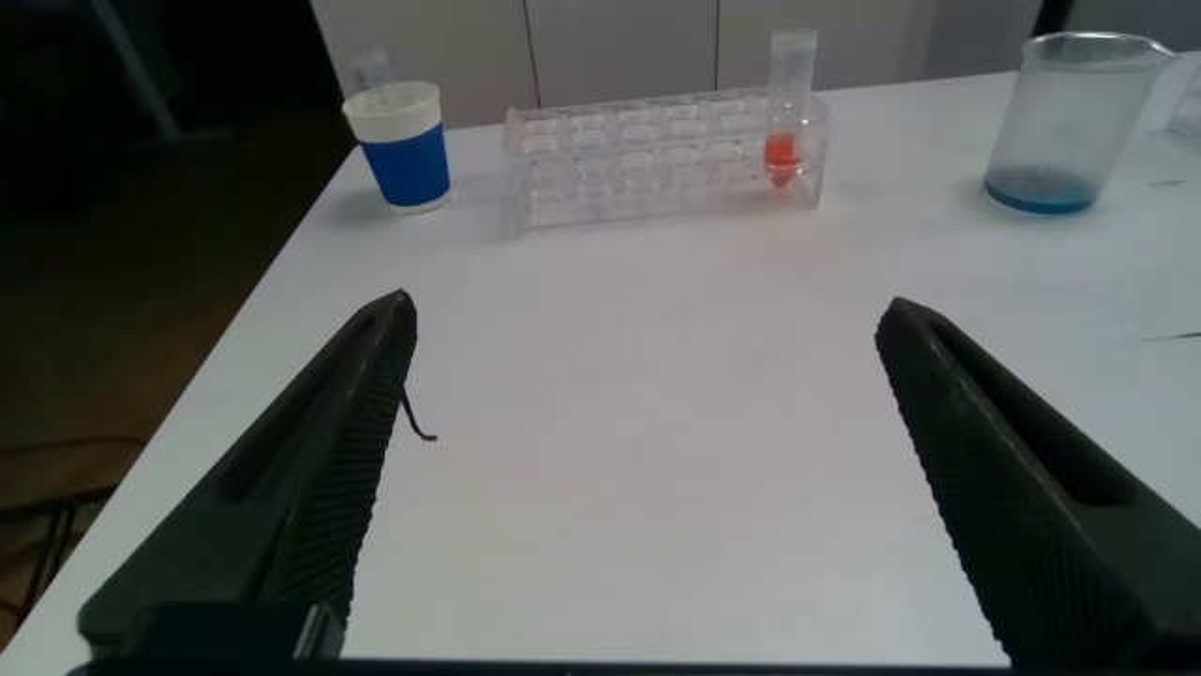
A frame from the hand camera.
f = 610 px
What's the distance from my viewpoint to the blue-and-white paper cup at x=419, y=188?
20.1 inches

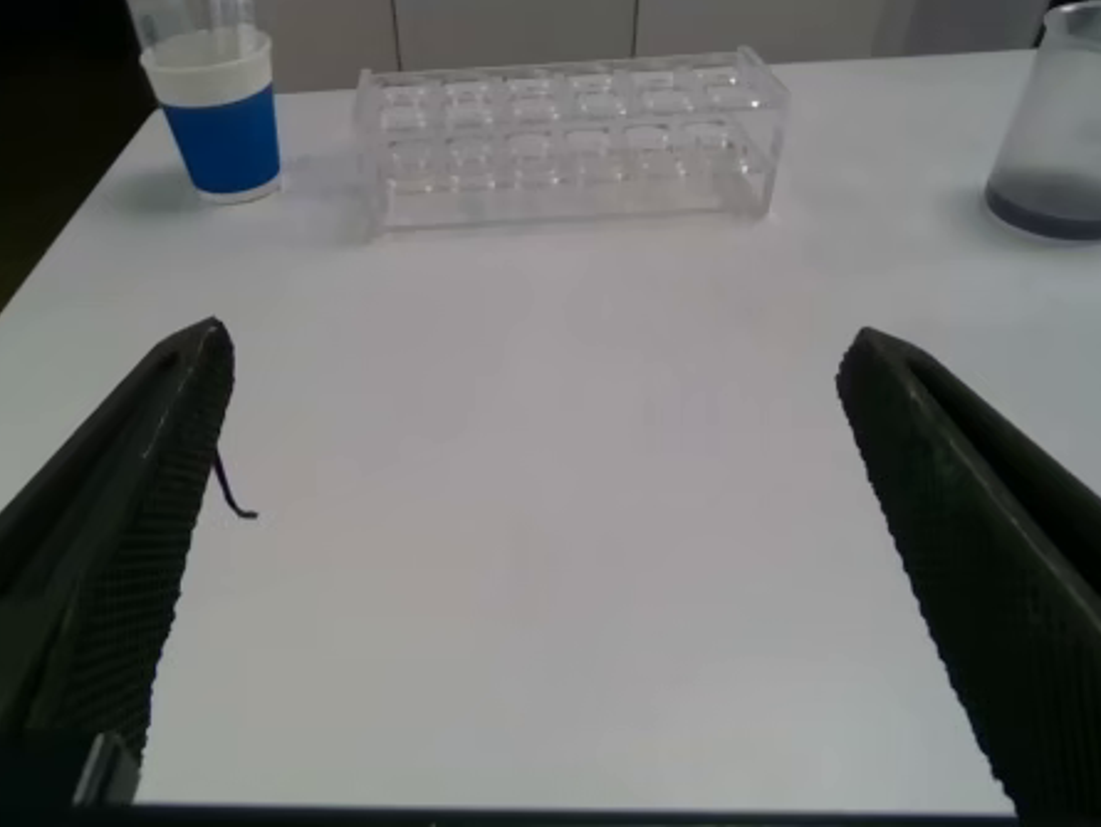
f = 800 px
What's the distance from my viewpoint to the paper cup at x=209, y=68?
18.2 inches

